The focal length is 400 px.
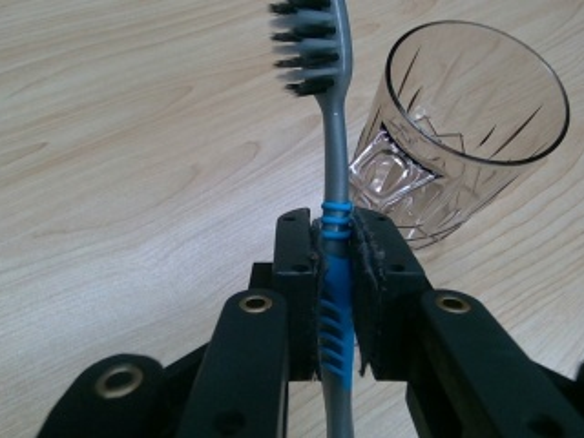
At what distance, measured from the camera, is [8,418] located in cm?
18.0

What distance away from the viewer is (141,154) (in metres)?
0.248

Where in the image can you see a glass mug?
(453, 128)

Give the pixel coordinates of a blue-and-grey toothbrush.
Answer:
[329, 137]

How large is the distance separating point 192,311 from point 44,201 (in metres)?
0.109

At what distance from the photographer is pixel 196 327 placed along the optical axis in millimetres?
206

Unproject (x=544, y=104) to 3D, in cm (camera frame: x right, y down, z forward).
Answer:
(11.0, -5.0, 17.1)

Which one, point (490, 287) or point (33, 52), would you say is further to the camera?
point (33, 52)

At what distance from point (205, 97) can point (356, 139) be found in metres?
0.108

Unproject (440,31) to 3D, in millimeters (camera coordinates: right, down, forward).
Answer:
(67, -85, 179)

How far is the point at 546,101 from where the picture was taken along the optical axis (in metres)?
0.170

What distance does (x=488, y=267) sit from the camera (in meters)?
0.238

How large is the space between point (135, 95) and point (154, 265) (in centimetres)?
12.3

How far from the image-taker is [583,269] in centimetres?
24.4

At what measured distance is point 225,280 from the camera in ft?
0.717

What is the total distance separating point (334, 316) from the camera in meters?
0.091

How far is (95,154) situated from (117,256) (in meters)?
0.071

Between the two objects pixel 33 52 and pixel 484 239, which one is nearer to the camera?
pixel 484 239

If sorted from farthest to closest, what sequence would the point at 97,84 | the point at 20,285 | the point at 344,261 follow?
the point at 97,84, the point at 20,285, the point at 344,261
